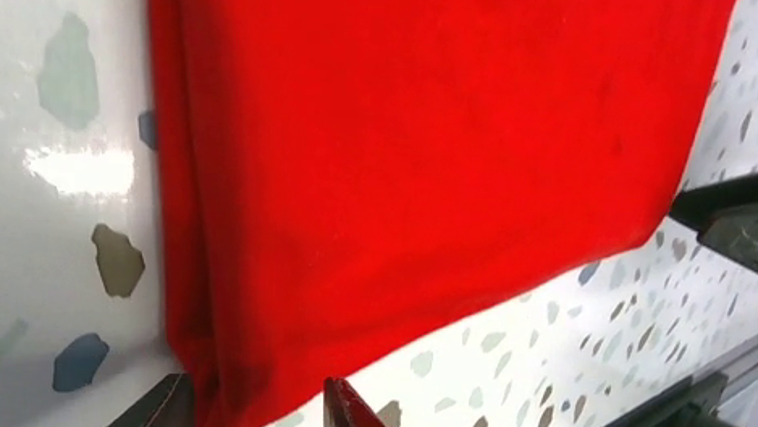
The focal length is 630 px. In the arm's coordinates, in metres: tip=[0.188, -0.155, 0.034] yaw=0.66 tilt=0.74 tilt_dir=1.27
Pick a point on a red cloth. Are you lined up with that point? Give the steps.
Red cloth: at (430, 97)
Going straight down, the gripper lands at: (226, 361)
Error right in the image ≈ 0.072 m
Error up in the image ≈ 0.057 m
Image right, in the arm's axes = (cos(yaw), sin(yaw)) = (cos(0.66), sin(0.66)) = (0.790, 0.613)
Image up, in the arm's axes = (-sin(yaw), cos(yaw)) = (-0.613, 0.790)
Move = error right * image right + error up * image up = 0.072 * (0.790, 0.613) + 0.057 * (-0.613, 0.790) = (0.022, 0.089) m
New position = tip + move = (0.188, -0.155) + (0.022, 0.089) = (0.210, -0.066) m
Distance to move = sqrt(0.022^2 + 0.089^2) = 0.092 m
Lined up (within 0.02 m)? 0.092 >= 0.02, so no
